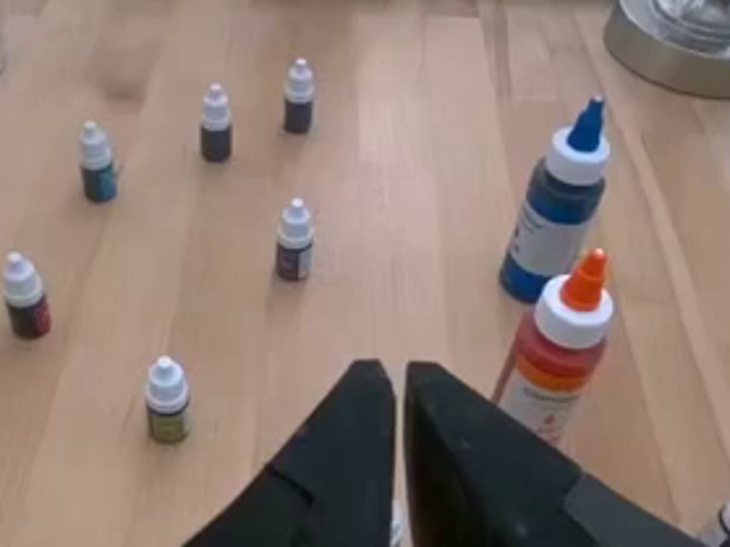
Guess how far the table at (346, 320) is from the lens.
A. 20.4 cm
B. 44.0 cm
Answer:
B.
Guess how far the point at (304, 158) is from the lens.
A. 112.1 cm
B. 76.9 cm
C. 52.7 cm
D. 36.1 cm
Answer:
C.
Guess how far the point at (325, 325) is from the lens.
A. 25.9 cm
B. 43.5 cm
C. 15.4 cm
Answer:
B.
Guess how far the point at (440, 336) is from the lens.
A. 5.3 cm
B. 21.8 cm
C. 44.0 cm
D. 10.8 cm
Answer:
C.
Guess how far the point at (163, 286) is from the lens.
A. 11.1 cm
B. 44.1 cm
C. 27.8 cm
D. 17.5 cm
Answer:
B.
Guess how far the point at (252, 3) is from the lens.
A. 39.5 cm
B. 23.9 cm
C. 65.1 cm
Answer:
C.
